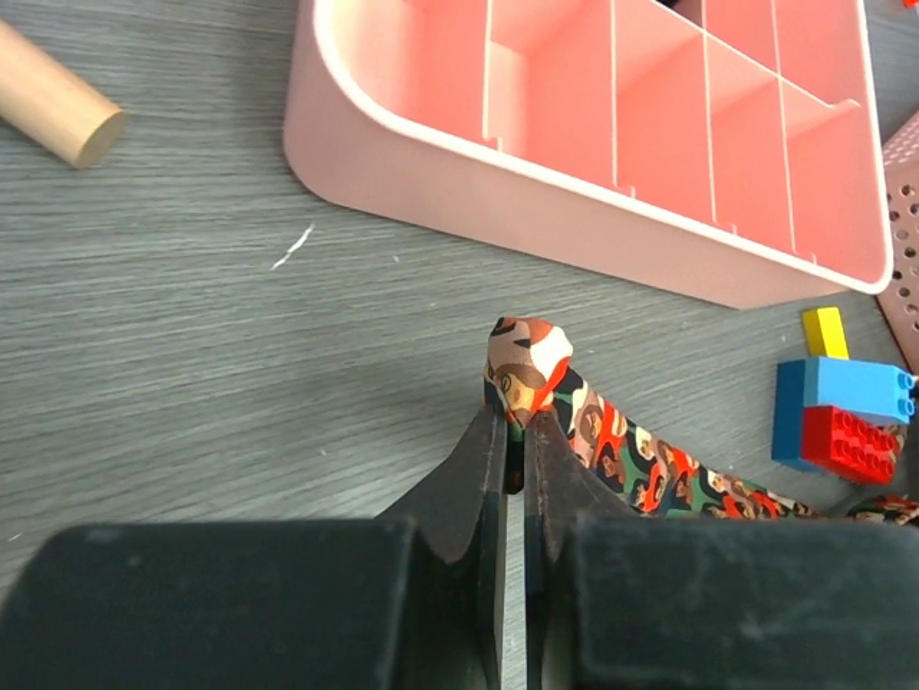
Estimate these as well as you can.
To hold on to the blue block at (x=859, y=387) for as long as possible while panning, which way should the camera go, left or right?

right

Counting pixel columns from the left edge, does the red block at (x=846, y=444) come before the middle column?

no

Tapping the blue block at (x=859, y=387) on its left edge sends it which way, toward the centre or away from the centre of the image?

away from the centre

